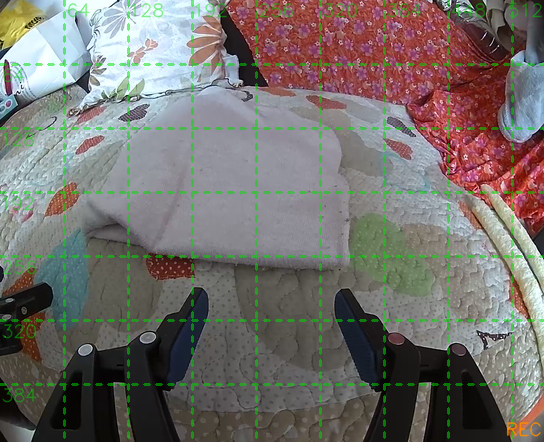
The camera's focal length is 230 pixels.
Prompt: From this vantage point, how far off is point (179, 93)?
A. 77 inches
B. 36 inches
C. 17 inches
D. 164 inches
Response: C. 17 inches

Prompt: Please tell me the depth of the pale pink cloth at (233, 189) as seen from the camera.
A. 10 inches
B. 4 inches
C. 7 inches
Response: C. 7 inches

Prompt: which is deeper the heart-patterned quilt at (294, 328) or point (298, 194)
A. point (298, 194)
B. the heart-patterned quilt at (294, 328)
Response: A. point (298, 194)

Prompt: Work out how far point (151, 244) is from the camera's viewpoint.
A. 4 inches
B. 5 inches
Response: B. 5 inches

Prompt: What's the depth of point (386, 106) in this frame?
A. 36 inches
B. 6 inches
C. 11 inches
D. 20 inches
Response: D. 20 inches

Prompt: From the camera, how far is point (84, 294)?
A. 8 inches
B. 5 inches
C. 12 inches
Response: B. 5 inches

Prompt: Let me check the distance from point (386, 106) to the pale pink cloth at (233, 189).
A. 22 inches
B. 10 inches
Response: A. 22 inches

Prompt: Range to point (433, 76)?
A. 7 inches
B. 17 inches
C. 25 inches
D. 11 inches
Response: B. 17 inches

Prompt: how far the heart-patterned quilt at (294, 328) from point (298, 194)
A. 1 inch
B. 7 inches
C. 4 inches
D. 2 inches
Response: C. 4 inches

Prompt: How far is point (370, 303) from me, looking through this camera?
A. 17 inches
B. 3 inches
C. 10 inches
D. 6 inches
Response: D. 6 inches

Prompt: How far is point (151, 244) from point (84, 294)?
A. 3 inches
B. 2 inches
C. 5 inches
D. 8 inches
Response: A. 3 inches

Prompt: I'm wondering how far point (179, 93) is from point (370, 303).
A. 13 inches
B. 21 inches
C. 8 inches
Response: B. 21 inches

